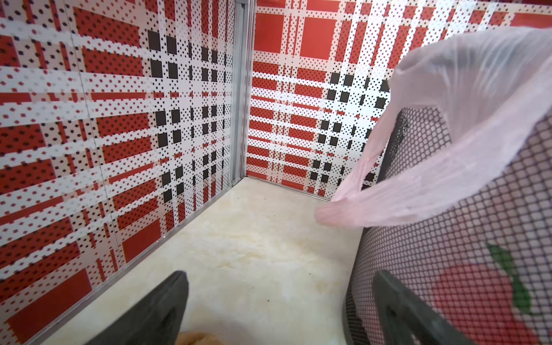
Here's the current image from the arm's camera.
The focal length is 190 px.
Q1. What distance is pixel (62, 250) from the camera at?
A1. About 230 millimeters

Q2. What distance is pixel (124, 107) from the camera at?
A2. About 258 millimeters

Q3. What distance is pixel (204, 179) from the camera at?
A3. About 467 millimeters

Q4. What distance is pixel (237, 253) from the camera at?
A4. About 310 millimeters

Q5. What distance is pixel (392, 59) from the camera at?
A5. About 406 millimeters

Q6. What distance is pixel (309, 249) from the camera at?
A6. About 337 millimeters

